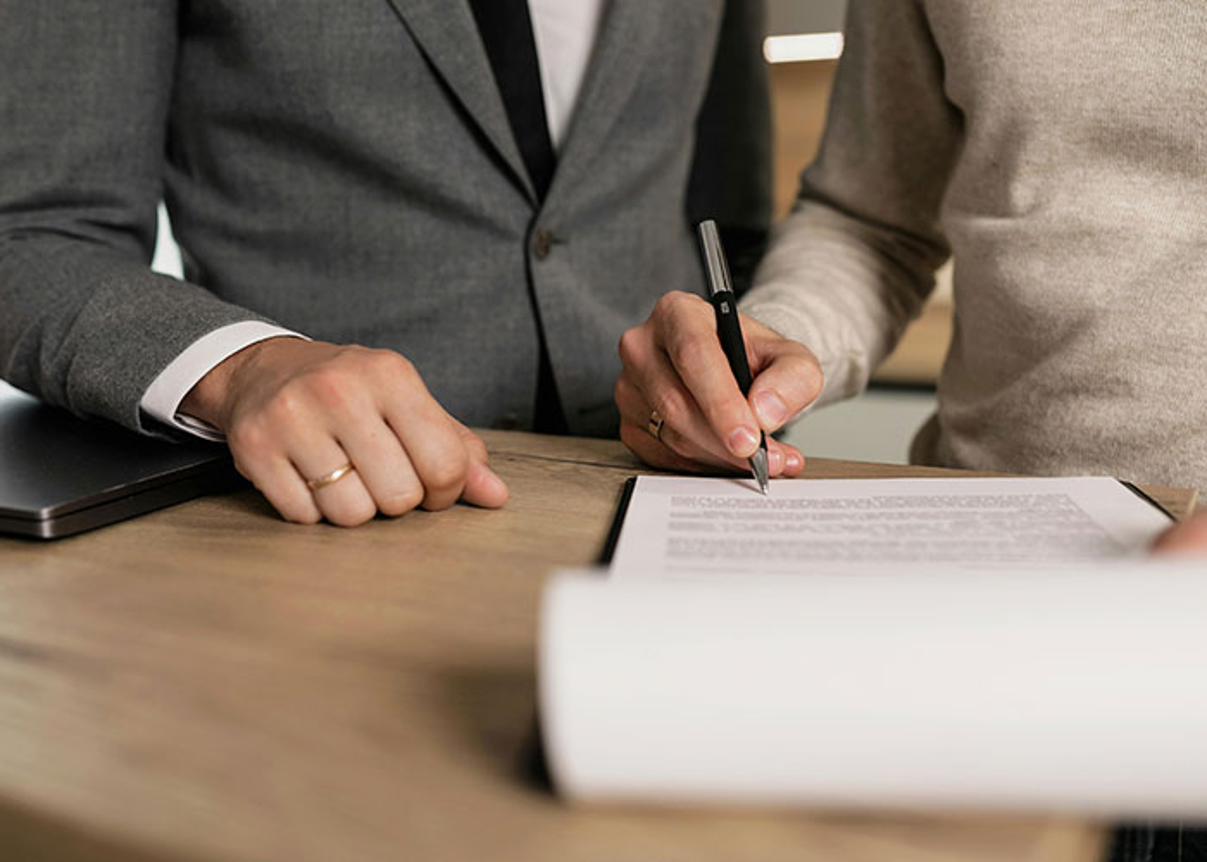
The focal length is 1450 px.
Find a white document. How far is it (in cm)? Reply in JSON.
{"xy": [876, 523], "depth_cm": 55.8}
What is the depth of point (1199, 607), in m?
0.41
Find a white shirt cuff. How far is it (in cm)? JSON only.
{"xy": [195, 369], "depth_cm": 65.7}
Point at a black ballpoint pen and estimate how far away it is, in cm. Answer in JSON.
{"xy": [730, 330], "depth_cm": 66.1}
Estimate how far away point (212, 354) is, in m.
0.66
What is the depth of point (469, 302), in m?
0.89
